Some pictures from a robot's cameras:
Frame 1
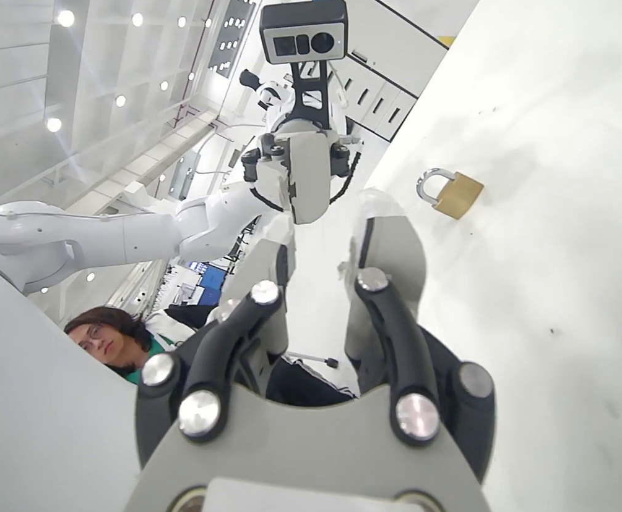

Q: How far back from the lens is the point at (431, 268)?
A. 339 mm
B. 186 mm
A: A
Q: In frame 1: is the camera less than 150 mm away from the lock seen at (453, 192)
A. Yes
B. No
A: B
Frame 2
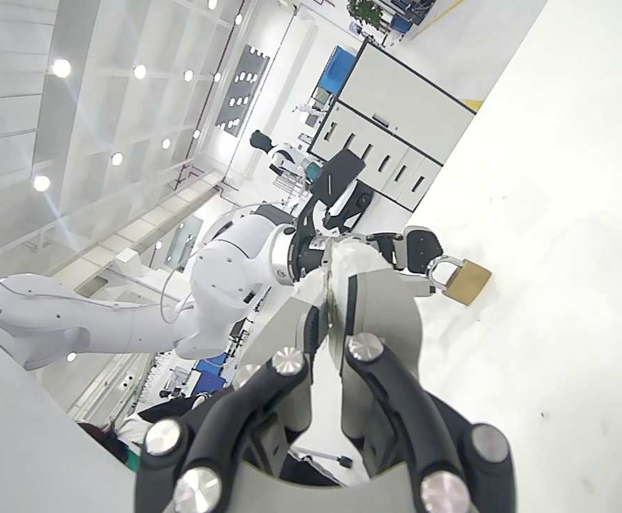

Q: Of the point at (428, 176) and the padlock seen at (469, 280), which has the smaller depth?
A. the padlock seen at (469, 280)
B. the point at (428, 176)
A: A
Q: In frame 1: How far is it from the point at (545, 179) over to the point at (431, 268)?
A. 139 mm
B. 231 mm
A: A
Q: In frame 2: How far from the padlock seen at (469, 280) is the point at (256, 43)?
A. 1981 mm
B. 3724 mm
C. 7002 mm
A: C
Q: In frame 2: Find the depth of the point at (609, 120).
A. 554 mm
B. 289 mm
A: B
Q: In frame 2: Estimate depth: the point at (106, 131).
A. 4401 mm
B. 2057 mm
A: A
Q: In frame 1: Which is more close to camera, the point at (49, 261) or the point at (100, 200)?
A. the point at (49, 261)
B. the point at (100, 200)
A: A
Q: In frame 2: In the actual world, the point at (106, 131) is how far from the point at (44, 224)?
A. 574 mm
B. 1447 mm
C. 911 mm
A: B
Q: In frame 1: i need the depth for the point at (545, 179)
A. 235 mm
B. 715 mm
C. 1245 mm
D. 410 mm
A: A
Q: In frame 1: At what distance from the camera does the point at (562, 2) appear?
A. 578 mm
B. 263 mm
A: B
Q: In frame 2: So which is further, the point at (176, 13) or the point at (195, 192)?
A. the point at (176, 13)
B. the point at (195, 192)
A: B
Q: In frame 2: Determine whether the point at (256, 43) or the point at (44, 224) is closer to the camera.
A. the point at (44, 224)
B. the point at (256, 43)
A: A
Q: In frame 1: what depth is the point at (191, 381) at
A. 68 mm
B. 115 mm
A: A
